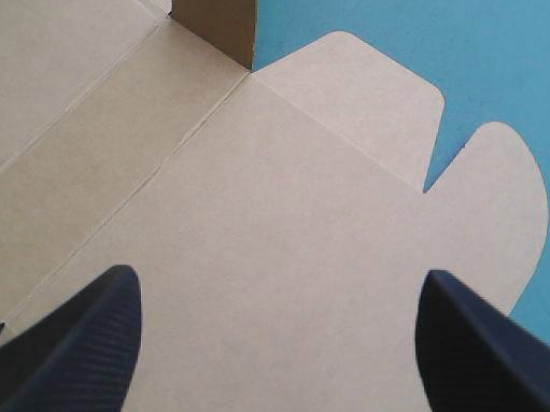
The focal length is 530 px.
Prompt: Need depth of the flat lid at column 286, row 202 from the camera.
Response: That's 434 millimetres.

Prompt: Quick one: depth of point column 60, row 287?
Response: It's 401 millimetres away.

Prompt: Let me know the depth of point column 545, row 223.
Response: Depth: 438 millimetres.

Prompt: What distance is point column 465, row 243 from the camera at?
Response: Close to 429 millimetres.

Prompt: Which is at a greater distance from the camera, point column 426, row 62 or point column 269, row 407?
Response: Point column 426, row 62 is the farther one.

